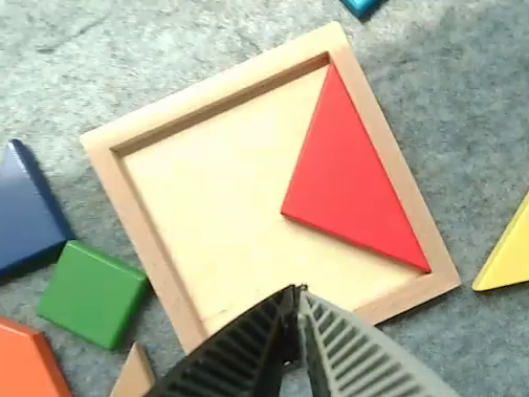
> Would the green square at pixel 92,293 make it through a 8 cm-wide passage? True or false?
true
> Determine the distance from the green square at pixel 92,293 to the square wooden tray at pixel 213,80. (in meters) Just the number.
0.103
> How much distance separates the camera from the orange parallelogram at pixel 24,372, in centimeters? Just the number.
19.7
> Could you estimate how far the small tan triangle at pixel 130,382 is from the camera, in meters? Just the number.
0.200
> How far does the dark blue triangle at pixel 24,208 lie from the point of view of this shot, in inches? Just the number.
7.8
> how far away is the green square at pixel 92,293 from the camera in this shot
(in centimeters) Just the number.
19.8
